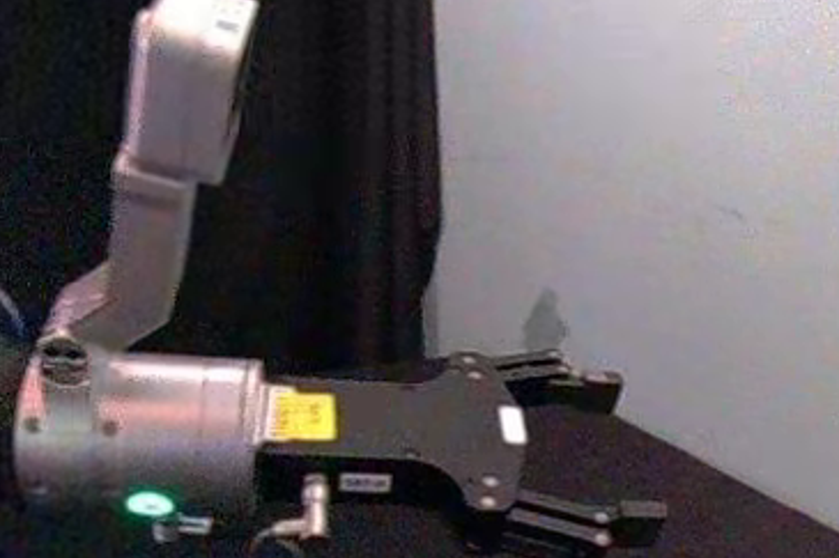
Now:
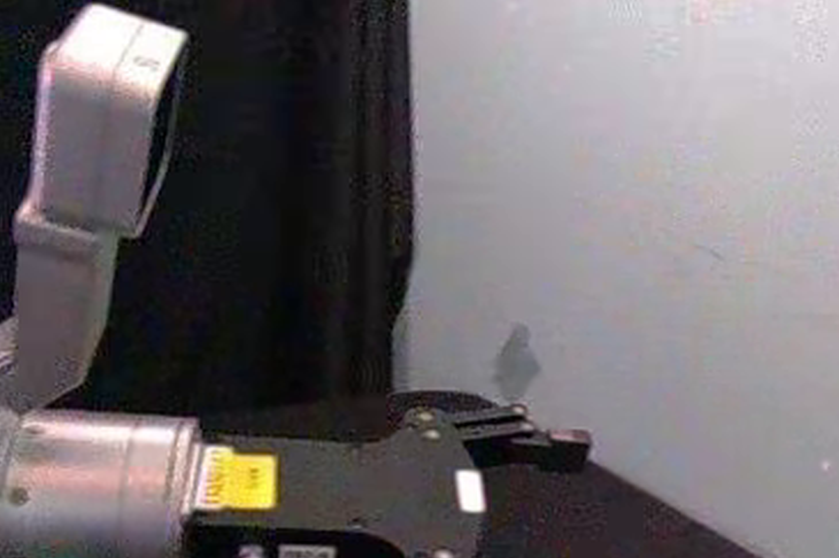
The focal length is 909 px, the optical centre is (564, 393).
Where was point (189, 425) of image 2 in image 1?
[256, 366]
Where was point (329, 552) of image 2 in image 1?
[386, 479]
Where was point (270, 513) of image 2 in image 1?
[331, 444]
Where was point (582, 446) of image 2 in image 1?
[615, 387]
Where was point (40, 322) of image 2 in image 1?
[131, 265]
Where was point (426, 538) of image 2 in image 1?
[474, 466]
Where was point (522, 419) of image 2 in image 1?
[558, 362]
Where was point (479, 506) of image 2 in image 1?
[521, 438]
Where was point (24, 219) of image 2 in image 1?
[120, 169]
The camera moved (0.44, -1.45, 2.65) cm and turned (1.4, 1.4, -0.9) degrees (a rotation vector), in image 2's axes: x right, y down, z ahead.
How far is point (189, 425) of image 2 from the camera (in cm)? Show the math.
Same point in image 1: (256, 366)
Lens distortion: small
Without the rotation = (256, 366) rotated by (-1.4, -1.4, 0.9) degrees = (231, 383)
Parallax in x = 231 − 189 = 42 px
Pixels from centre = 231 − 564 = -333 px
Depth = (focal length × move right − pixels from centre × move ahead) ÷ parallax = (909 × 0.44 − (-333) × 2.65) ÷ 42 = (399.96 − (-882.45)) ÷ 42 = 1282.41 ÷ 42 = 30.5 cm
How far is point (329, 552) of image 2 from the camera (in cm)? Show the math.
Same point in image 1: (386, 479)
Lens distortion: small
Without the rotation = (386, 479) rotated by (-1.4, -1.4, 0.9) degrees = (361, 499)
Parallax in y = 499 − 552 = -53 px
Pixels from centre = 499 − 393 = 106 px
Depth = (focal length × move down − pixels from centre × move ahead) ÷ parallax = (909 × (-1.45) − 106 × 2.65) ÷ (-53) = (-1318.05 − 280.9) ÷ (-53) = -1598.95 ÷ (-53) = 30.2 cm
